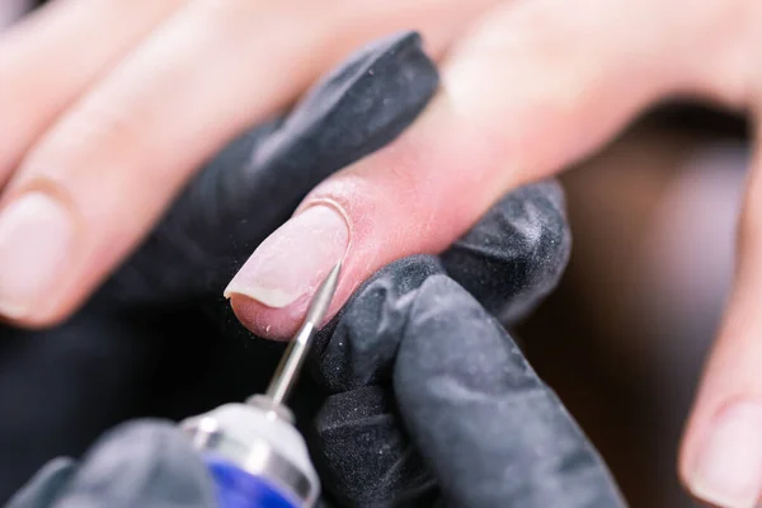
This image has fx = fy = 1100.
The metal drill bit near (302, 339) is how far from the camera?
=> 0.111 m
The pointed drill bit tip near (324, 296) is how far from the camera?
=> 0.115 m
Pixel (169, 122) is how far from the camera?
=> 0.163 m
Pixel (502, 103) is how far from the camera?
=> 0.162 m
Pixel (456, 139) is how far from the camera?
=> 0.152 m
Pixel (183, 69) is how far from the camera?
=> 0.168 m
